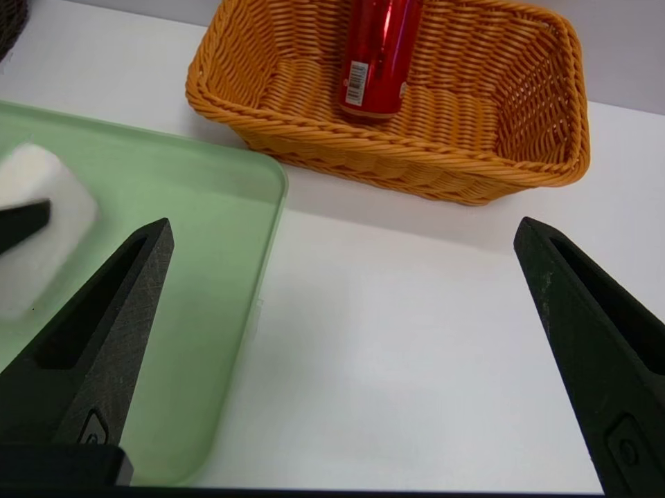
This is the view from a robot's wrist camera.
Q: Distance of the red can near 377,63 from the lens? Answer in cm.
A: Approximately 37.4 centimetres.
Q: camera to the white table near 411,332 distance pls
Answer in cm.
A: Approximately 34.2 centimetres.
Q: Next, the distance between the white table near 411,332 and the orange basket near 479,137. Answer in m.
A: Approximately 0.205 metres.
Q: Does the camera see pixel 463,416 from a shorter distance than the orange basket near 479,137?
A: Yes.
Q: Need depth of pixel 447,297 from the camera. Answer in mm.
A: Approximately 360 millimetres.
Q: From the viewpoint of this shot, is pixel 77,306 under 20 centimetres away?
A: Yes.
